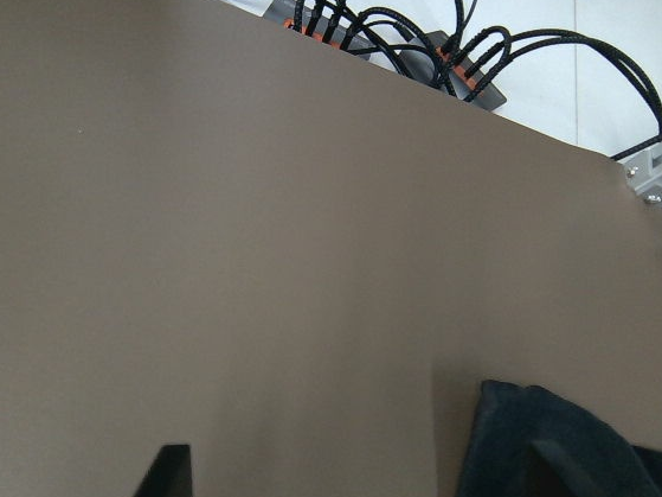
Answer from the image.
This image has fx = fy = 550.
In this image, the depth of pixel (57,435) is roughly 23.2 cm.
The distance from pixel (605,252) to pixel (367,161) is 18.8 cm.
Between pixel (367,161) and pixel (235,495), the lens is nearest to pixel (235,495).
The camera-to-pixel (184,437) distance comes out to 25.0 cm.
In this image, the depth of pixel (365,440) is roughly 27.9 cm.
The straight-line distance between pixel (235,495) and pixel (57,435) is 8.1 cm.
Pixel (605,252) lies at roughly 40.2 cm from the camera.
